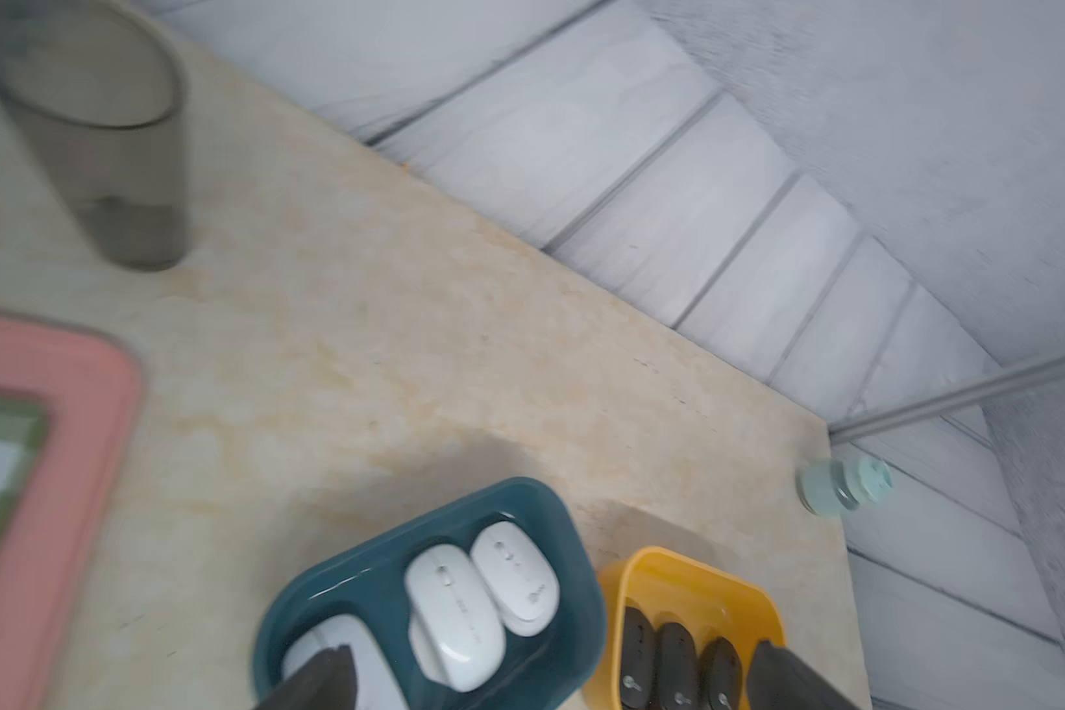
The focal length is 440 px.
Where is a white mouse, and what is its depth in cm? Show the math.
Location: (457, 639)
Edge pixels: (409, 634), (492, 603)
Size in pixels = sqrt((492 - 409)^2 + (634 - 603)^2) = 89 px
True size: about 6.8 cm
Distance from the camera = focal length * true size / size in pixels = 440 * 6.8 / 89 = 33.6 cm
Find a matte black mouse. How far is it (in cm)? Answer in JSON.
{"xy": [639, 634], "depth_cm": 43.3}
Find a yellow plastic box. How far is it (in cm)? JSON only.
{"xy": [661, 582], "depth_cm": 49.0}
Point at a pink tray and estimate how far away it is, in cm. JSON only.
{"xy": [42, 566], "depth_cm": 25.2}
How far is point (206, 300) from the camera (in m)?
0.340
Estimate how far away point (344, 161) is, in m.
0.444
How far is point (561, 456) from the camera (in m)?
0.476
